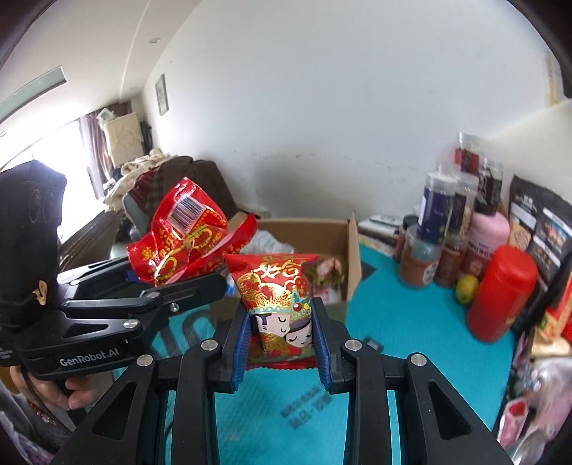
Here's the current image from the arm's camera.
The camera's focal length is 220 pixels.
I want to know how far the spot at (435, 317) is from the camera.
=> I'd say 12.3 inches.
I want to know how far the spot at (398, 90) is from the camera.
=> I'd say 15.0 inches.
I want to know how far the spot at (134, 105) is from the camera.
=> I'd say 81.5 inches.
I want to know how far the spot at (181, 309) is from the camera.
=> I'd say 4.2 inches.
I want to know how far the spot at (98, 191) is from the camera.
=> I'd say 91.2 inches.
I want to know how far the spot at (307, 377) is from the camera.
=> I'd say 10.6 inches.
